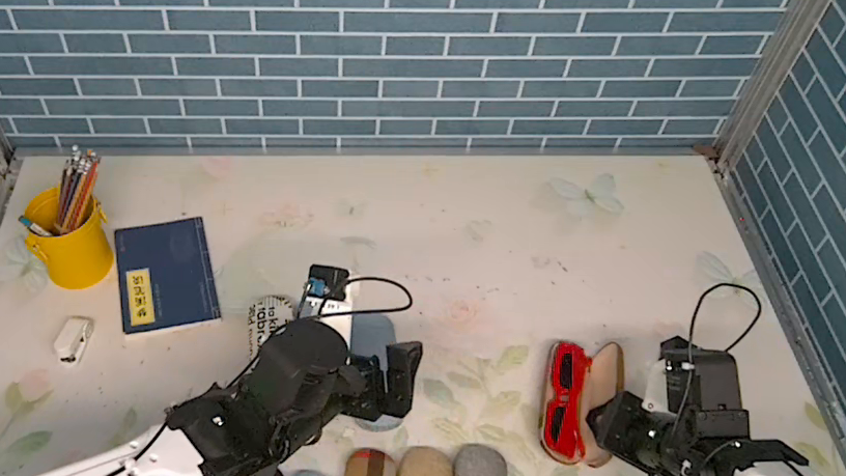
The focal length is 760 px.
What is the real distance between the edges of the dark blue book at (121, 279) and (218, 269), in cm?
13.3
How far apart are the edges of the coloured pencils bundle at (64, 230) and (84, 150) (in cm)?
11.8
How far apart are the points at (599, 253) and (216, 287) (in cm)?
55.5
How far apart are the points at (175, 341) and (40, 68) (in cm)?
46.8
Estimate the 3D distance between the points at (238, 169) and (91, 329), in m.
0.347
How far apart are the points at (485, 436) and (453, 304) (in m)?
0.191
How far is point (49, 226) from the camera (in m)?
1.022
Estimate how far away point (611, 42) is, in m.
1.108
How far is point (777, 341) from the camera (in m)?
1.032
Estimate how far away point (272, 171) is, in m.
1.225
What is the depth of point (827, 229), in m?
1.030
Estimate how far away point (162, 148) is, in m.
1.258
